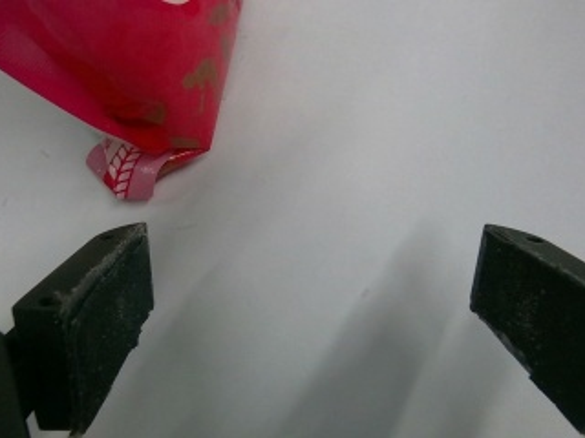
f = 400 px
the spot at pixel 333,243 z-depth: 0.127m
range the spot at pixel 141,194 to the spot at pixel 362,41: 0.116m
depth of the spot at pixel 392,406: 0.107m
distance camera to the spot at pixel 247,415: 0.103m
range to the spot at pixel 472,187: 0.143m
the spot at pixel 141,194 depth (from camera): 0.121m
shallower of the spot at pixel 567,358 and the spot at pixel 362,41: the spot at pixel 567,358
